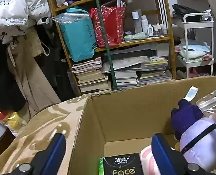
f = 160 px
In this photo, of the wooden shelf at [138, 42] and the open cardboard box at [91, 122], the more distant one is the wooden shelf.
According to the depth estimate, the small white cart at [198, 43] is 88.8 cm from the camera.
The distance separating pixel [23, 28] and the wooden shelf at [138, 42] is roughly 68.0 cm.
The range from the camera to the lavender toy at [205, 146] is 13.4 cm.
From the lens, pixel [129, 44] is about 94.4 cm away.
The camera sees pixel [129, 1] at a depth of 107.0 cm.
